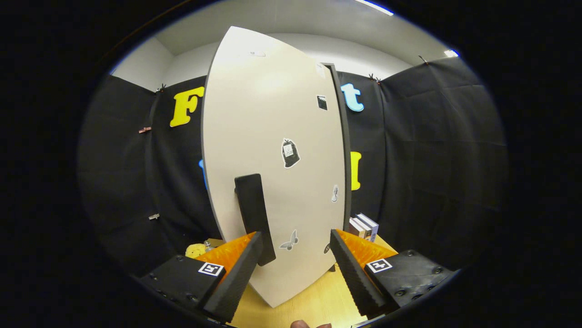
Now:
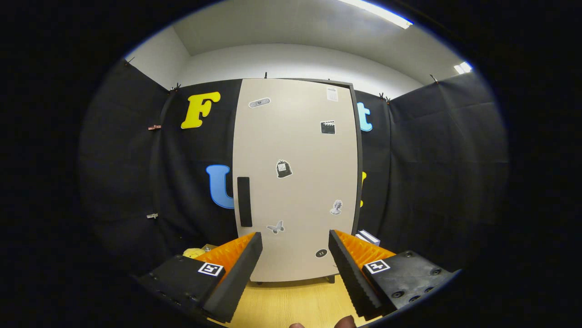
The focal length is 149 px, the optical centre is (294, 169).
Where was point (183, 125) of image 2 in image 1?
[171, 124]
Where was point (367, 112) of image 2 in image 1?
[357, 92]
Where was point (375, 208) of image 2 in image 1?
[373, 189]
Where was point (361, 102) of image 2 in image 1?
[350, 83]
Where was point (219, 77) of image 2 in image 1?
[203, 72]
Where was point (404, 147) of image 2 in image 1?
[398, 127]
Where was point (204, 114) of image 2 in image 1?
[191, 109]
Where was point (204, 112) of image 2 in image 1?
[191, 108]
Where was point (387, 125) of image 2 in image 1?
[379, 104]
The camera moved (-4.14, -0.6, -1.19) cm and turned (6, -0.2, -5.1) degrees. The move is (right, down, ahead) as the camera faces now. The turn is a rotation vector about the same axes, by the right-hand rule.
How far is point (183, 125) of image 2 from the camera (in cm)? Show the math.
Match in image 1: (171, 124)
Lens distortion: too large to triangulate
Depth by eye ≈ 79.0 cm
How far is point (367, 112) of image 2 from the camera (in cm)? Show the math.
Match in image 1: (357, 92)
Lens distortion: too large to triangulate
Depth by eye ≈ 106.7 cm
